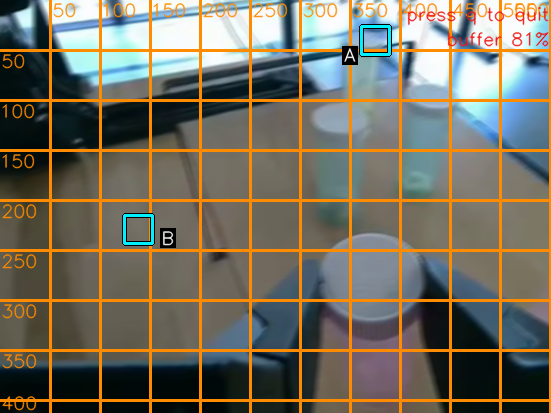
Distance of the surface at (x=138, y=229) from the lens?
44.5 cm
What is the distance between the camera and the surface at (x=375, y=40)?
26.2 cm
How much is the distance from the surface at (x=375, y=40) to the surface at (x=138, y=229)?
30.5 cm
